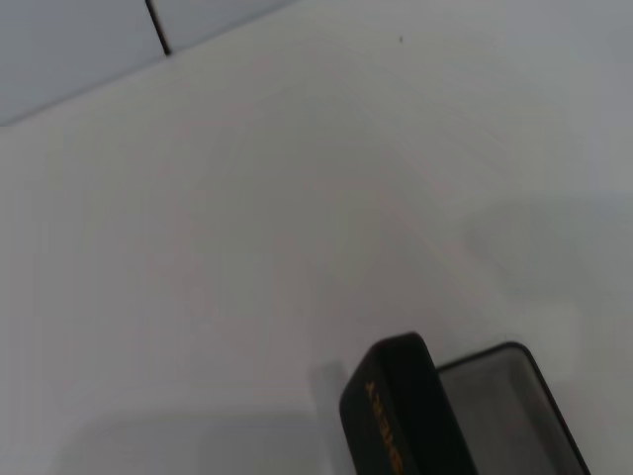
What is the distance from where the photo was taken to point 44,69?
388 mm

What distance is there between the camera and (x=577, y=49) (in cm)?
39.2

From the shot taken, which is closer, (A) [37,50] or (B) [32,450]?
(B) [32,450]

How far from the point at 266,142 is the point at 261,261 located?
0.084 m

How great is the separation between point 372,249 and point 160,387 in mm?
135

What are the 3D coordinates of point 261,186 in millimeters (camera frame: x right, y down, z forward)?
(-29, -33, 364)

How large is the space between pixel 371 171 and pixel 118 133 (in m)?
0.167

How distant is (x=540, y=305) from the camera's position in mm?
314

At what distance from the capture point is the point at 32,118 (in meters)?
0.408

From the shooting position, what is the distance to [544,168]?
1.153 ft

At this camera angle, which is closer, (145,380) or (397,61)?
(145,380)

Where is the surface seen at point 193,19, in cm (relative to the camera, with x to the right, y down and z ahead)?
(-7.8, -14.9, 40.8)

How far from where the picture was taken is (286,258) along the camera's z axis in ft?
1.114

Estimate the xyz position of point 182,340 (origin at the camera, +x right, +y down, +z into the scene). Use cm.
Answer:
(-6.8, 5.4, 32.4)

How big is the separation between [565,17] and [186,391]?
0.339 m

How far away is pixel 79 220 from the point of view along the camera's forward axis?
0.365 metres

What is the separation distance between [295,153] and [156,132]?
0.094 meters

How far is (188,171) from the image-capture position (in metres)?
0.375

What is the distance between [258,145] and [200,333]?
0.410 feet

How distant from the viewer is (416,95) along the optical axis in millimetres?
385
